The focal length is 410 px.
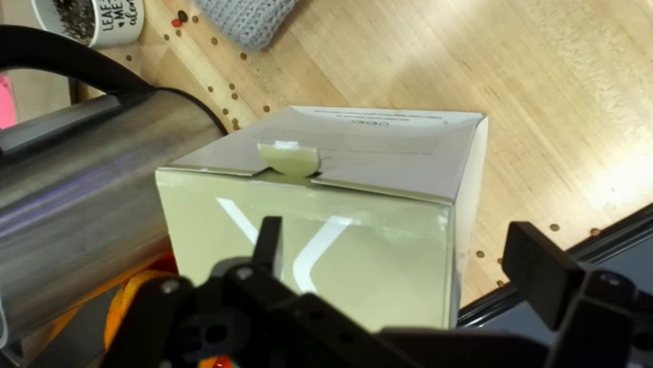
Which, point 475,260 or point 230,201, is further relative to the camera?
point 475,260

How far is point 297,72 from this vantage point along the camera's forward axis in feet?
1.110

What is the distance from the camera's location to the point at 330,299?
0.204 metres

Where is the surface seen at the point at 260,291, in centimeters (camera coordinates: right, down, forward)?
(-1.7, 2.8, 10.5)

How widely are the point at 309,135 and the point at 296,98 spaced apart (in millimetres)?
95

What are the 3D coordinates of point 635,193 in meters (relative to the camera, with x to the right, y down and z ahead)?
(0.205, 0.006, 0.273)

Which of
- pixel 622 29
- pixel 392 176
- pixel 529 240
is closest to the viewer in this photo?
pixel 529 240

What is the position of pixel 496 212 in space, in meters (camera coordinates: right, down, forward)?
(0.132, 0.022, 0.316)

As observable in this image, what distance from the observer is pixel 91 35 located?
1.212ft

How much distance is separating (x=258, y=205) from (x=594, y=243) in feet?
0.809

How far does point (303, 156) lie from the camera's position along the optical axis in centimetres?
19.3

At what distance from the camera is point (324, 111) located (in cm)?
32.8

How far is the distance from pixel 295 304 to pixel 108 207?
25.8 centimetres

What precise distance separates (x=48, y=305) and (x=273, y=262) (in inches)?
8.85

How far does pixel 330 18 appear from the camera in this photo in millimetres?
309

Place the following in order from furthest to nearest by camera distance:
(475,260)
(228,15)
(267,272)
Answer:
(475,260), (228,15), (267,272)

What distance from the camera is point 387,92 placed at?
313 mm

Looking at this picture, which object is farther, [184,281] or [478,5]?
[478,5]

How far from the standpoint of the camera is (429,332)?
9.5 centimetres

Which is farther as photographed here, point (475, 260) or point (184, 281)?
point (475, 260)

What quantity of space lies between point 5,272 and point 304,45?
253 millimetres

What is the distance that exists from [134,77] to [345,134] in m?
0.230

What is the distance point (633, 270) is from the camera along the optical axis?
28.5cm
